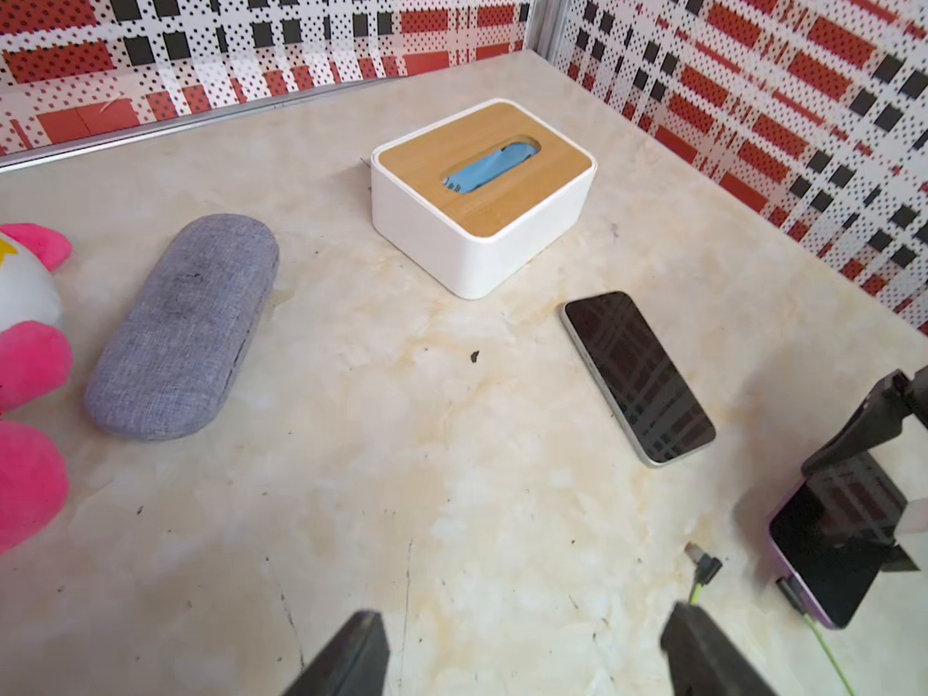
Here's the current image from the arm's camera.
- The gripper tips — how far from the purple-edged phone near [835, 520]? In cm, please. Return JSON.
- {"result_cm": 32.2}
